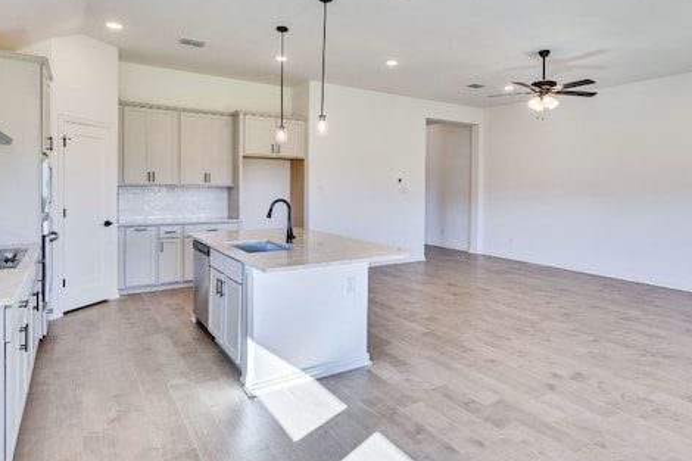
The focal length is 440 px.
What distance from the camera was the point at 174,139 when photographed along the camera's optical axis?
555 cm

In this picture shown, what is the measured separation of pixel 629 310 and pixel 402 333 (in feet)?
8.96

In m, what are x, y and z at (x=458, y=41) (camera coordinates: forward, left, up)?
(4.43, -1.19, 1.99)

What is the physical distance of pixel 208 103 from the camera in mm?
6088

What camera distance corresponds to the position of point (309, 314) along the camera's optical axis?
3.11 metres

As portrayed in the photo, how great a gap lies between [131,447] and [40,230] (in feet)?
6.41

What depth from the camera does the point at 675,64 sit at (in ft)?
16.6

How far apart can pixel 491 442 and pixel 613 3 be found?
3.45 metres

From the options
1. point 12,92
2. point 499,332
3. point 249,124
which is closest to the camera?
point 12,92

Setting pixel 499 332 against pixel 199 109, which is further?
pixel 199 109

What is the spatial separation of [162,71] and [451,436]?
5.49 m

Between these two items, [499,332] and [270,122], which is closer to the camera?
[499,332]

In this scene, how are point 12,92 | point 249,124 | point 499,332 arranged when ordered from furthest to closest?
1. point 249,124
2. point 499,332
3. point 12,92

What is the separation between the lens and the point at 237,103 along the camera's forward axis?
20.6 feet

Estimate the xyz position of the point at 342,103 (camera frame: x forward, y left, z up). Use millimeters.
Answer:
(6667, 52, 1973)

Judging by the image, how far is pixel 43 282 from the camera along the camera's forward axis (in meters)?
3.70

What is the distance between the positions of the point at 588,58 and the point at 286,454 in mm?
5111

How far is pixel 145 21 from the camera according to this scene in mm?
4031

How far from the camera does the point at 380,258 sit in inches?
120

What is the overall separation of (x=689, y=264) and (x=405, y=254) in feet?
16.0

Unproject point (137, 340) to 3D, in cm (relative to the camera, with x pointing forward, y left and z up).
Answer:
(388, 176, -92)

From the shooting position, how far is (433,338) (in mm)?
3959

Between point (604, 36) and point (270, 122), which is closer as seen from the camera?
point (604, 36)
